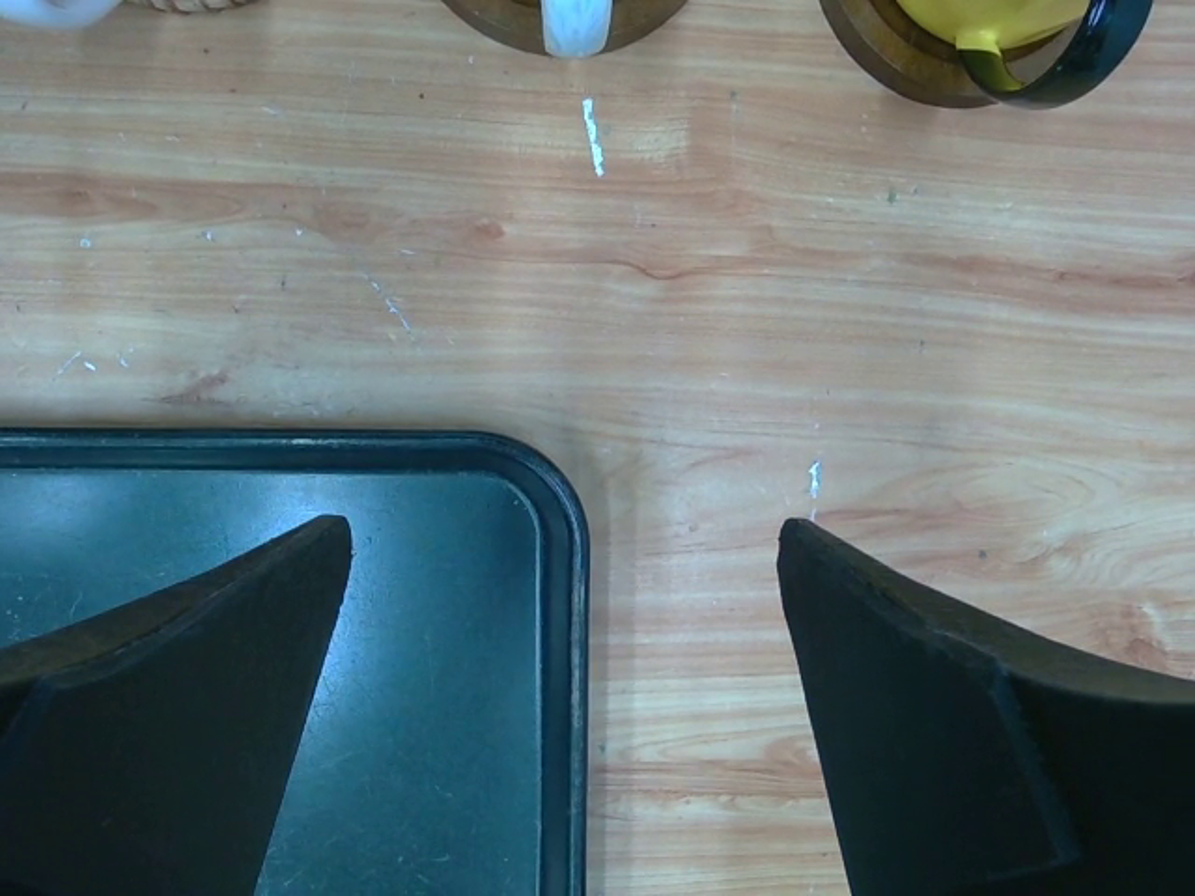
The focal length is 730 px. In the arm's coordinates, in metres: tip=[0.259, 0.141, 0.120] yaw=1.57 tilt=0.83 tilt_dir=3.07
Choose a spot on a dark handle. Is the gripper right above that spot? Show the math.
Dark handle: at (1117, 36)
Going straight down, the gripper lands at: (552, 494)
Error right in the image ≈ 0.136 m
Error up in the image ≈ 0.116 m
Image right, in the arm's axes = (cos(yaw), sin(yaw)) = (cos(1.57), sin(1.57)) = (0.001, 1.000)
Image up, in the arm's axes = (-sin(yaw), cos(yaw)) = (-1.000, 0.001)
Move = error right · image right + error up · image up = 0.136 · (0.001, 1.000) + 0.116 · (-1.000, 0.001) = (-0.116, 0.136) m
Target = tip + move = (0.259, 0.141) + (-0.116, 0.136) = (0.143, 0.277) m
Length of the move = √((-0.116)² + 0.136²) = 0.179 m
Lined up (within 0.02 m)? 0.179 ≥ 0.02, so no
